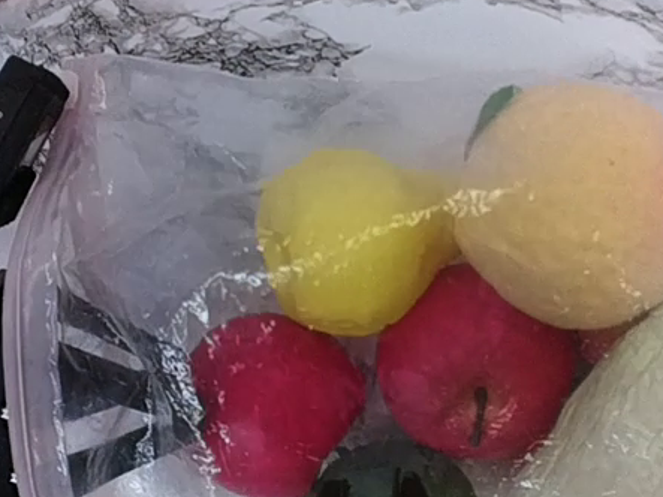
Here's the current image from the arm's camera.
Q: Identify whichever of the spot at x=12, y=6 and the spot at x=59, y=114 lies farther from the camera.
A: The spot at x=12, y=6 is further away.
Q: Distance of the spot at x=193, y=9 from camera < 740 millimeters?
A: yes
Q: What's the straight distance from the spot at x=473, y=5 over to the spot at x=5, y=437?
A: 311 millimeters
Q: Estimate the camera's range to the spot at x=21, y=404.
A: 120 millimeters from the camera.
Q: Find the depth of the spot at x=5, y=437.
A: Looks like 121 millimeters.
